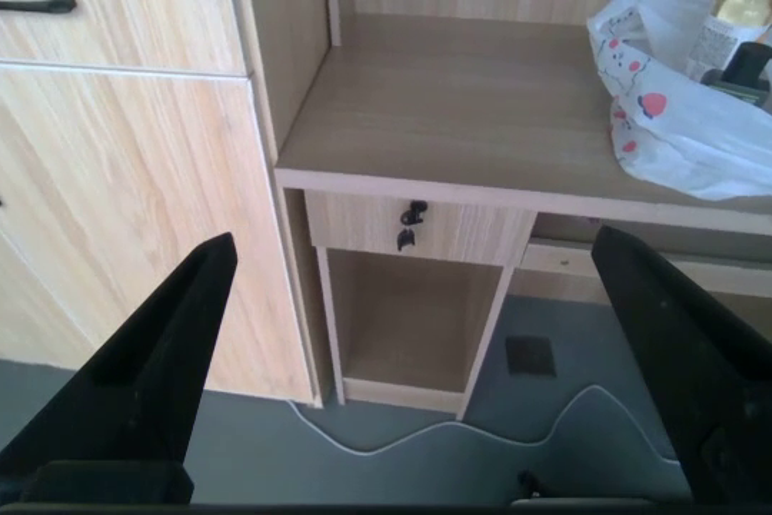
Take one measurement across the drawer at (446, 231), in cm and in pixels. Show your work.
Actual size ≈ 28.8 cm
Opposite edges: (309, 219), (526, 238)
Size in the image = √((526 − 309)² + (238 − 219)²) = 218 px
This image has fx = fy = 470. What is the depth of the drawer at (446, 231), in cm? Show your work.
Distance from the camera = focal length × actual size ÷ size in the image = 470 × 28.8 ÷ 218 = 62.1 cm
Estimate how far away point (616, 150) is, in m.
0.58
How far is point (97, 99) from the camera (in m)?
0.52
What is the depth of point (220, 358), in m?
0.92
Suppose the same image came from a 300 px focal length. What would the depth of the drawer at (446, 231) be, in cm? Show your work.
Distance from the camera = focal length × actual size ÷ size in the image = 300 × 28.8 ÷ 218 = 39.6 cm
